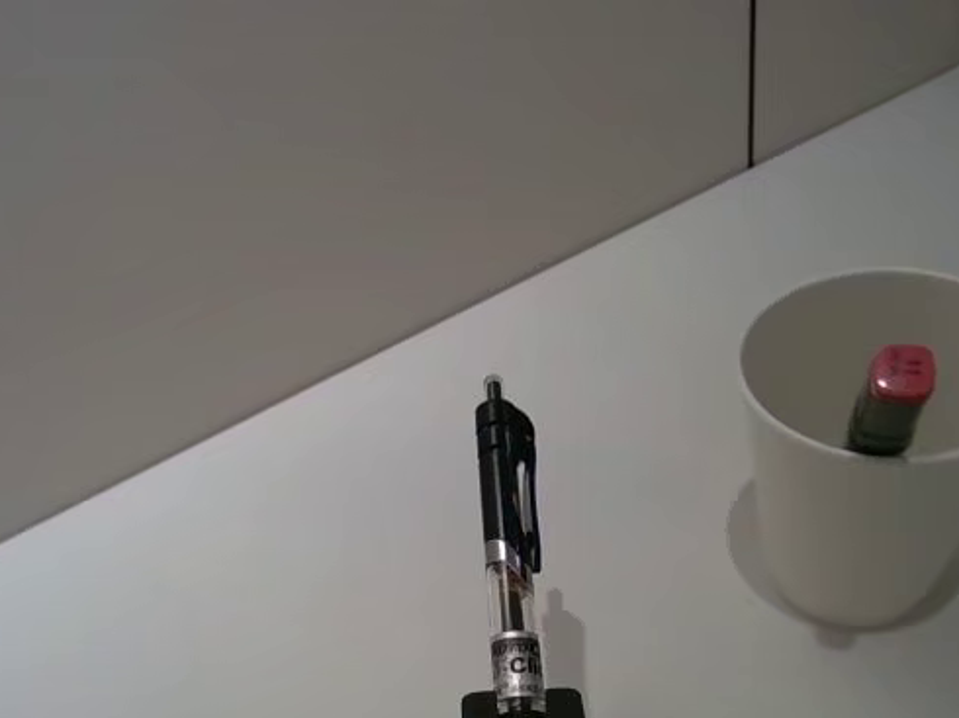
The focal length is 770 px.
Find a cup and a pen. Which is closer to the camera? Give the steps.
Cup: at (860, 533), depth ≈ 23.7 cm
Pen: at (899, 386), depth ≈ 17.3 cm
Depths: 17.3 < 23.7
Closer: pen
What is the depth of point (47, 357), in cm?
38.9
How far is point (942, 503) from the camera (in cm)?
21.9
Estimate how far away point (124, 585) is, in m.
0.38
